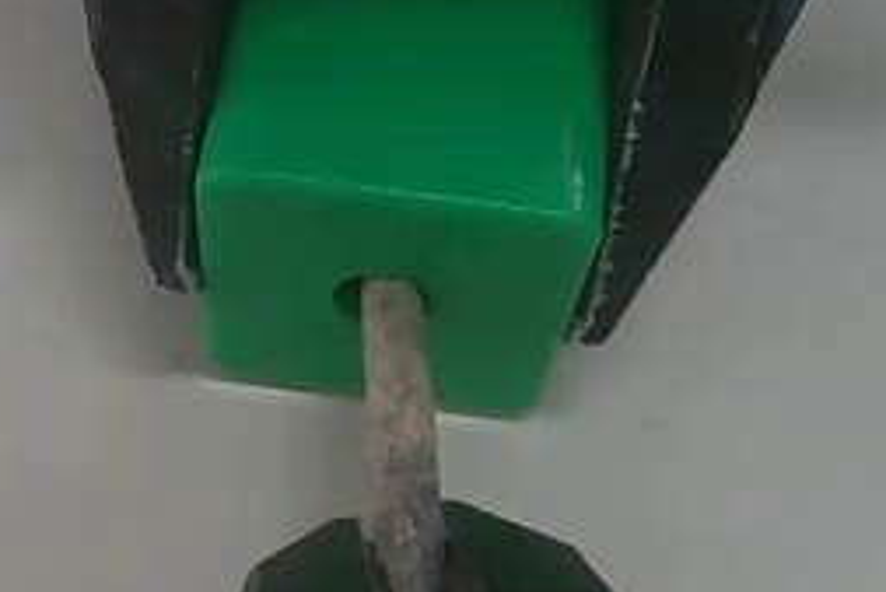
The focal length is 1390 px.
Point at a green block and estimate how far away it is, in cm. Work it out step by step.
Position in the image: (411, 141)
Edges: (209, 131), (605, 176)
Apparent size = sqrt((605 - 209)**2 + (176 - 131)**2) = 399 px
Actual size ~ 2.7 cm
Depth = focal length * actual size / apparent size = 1390 * 2.7 / 399 = 9.4 cm
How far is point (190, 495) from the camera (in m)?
0.11
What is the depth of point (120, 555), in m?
0.11
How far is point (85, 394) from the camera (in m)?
0.12
